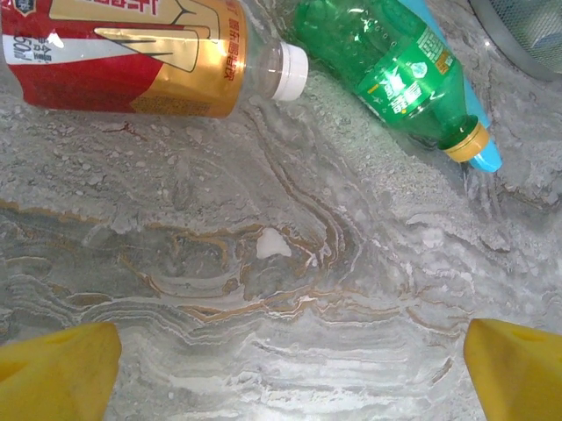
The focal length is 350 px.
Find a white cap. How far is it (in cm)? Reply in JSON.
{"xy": [295, 60], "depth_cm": 18.0}
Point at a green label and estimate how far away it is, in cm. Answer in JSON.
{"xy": [402, 81], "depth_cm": 21.3}
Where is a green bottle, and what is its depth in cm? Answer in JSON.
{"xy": [375, 46], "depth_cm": 20.9}
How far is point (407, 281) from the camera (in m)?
0.235
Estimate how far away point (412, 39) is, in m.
0.207
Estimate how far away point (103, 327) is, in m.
0.088
